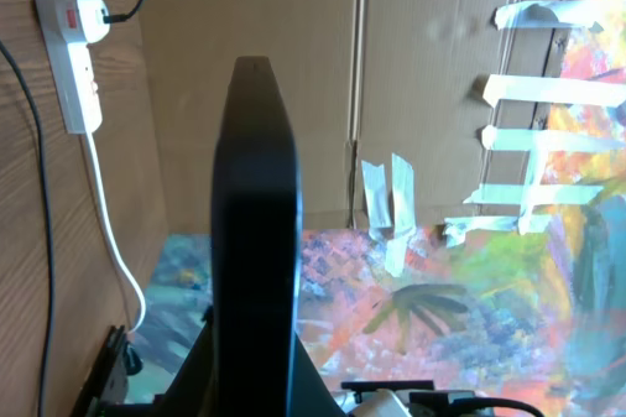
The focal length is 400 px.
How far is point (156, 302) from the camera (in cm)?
107.5
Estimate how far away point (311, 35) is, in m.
0.820
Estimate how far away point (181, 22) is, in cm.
80.0
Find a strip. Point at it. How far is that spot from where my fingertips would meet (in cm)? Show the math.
Where the fingertips would meet: at (250, 337), depth: about 9.5 cm
Strip: at (568, 14), depth: about 82.4 cm
Forward = object depth - fingertip depth = 82.4 - 9.5 = 72.9 cm
Right of the fingertips: about 65.1 cm
Down from the fingertips: about -40.8 cm
Distance = sqrt(forward^2 + right^2 + down^2) = sqrt(72.9^2 + 65.1^2 + (-40.8)^2) = 105.9 cm
